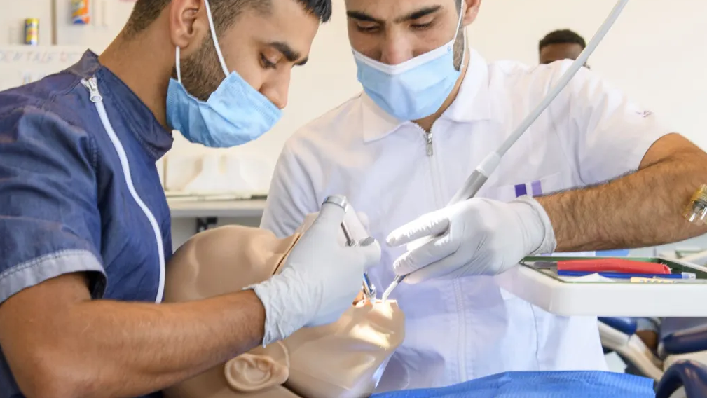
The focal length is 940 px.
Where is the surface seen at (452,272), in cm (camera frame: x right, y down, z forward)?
(15, 11, 145)

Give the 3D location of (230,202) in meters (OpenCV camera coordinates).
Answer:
(-0.56, 0.01, 4.27)

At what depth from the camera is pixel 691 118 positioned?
4922mm

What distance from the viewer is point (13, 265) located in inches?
41.5

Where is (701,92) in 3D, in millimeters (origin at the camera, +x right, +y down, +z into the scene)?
(1859, -568, 4928)

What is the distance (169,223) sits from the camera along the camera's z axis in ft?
4.75

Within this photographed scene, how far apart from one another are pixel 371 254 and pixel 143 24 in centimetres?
47

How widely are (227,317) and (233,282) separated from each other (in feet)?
0.80

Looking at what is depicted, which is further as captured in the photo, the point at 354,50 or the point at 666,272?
the point at 354,50

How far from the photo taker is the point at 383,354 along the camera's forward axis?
1.43m

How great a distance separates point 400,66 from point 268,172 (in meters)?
3.09

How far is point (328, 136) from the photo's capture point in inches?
71.8

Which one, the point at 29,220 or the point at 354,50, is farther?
the point at 354,50

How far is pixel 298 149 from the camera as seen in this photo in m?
1.81

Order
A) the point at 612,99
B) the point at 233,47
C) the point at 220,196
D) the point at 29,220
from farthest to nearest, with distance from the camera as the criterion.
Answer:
the point at 220,196
the point at 612,99
the point at 233,47
the point at 29,220

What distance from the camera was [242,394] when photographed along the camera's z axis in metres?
1.36

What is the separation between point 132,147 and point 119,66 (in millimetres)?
125

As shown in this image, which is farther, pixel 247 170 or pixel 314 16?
pixel 247 170

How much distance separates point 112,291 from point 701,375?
4.86 ft

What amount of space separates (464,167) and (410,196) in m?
0.11

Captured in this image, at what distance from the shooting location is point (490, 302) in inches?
65.5

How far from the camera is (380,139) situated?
1769 mm

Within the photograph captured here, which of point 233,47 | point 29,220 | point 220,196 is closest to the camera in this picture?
point 29,220
